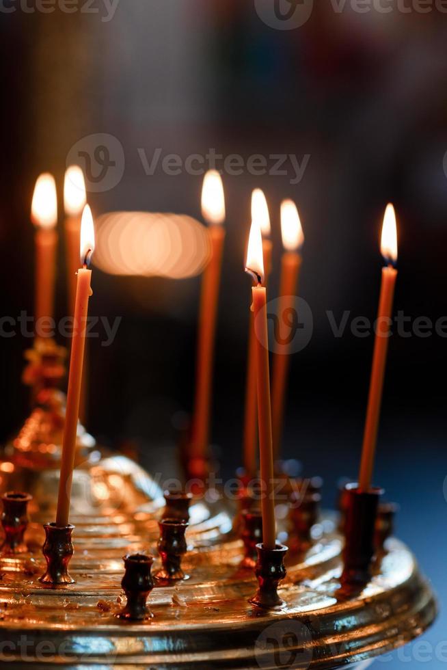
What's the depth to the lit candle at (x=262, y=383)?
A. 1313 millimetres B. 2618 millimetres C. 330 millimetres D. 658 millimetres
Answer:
D
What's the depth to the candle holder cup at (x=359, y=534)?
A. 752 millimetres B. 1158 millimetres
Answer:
A
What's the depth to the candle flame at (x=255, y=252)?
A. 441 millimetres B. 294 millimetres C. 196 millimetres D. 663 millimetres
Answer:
D
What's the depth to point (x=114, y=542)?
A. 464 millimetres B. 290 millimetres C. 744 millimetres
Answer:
C
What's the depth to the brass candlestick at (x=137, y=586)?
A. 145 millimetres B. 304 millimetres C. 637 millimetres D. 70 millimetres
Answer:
C
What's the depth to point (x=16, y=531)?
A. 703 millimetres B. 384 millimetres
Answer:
A
